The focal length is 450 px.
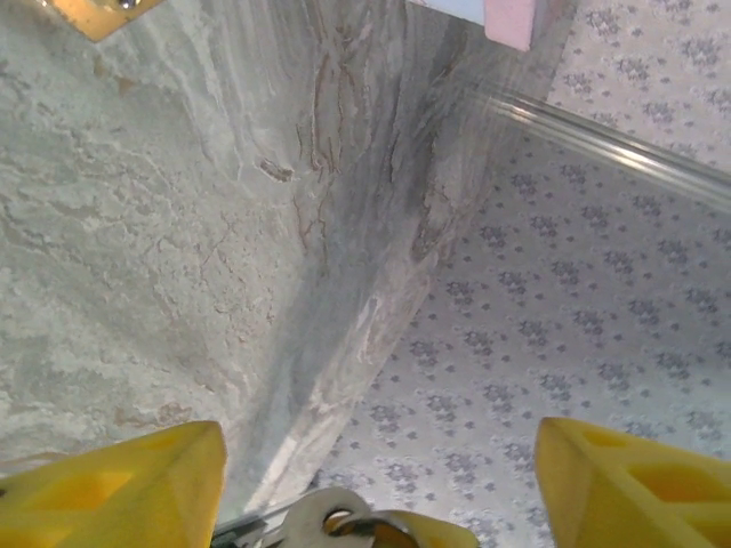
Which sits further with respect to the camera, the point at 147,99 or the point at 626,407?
the point at 626,407

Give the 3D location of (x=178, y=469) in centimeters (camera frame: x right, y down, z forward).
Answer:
(-3.2, 3.3, 7.4)

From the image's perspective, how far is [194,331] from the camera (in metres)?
0.19

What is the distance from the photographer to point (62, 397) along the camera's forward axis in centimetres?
14.3

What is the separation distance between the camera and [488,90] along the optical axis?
399 mm

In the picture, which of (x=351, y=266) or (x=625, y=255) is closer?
(x=351, y=266)

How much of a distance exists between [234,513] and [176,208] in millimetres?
314

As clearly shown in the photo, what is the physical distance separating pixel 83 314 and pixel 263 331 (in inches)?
4.61

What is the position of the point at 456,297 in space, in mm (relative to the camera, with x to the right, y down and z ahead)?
(139, 37, 731)

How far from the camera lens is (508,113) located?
0.53 meters

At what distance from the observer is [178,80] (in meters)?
0.12

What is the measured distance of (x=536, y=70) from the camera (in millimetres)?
547

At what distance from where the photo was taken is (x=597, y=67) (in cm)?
67.5

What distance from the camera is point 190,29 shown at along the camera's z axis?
119 mm

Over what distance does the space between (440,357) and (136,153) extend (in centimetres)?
62.5

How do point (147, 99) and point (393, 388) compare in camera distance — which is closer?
point (147, 99)

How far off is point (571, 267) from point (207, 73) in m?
0.70

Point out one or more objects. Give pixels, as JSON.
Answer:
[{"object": "key", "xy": [326, 517]}]
